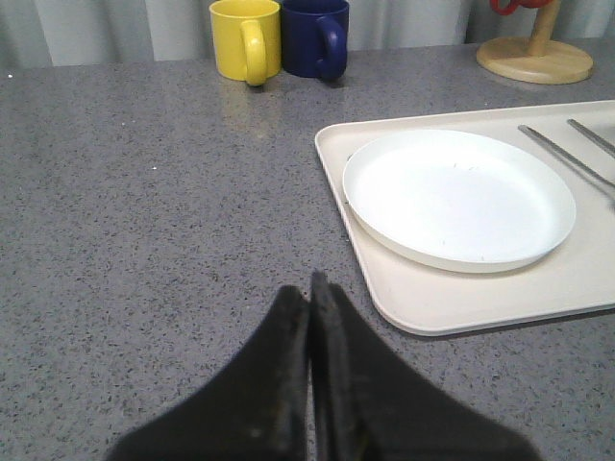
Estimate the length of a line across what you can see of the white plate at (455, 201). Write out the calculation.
Real span ≈ 18.1 cm
Opposite edges: (343, 178), (573, 224)
Span in pixels = √((573 − 343)² + (224 − 178)²) = 235 px
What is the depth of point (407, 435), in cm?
6.1
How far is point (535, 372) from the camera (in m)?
0.279
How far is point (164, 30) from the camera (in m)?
0.640
